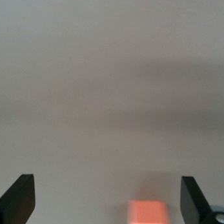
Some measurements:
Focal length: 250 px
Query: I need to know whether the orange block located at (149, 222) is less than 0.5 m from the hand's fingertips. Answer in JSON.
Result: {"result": true}
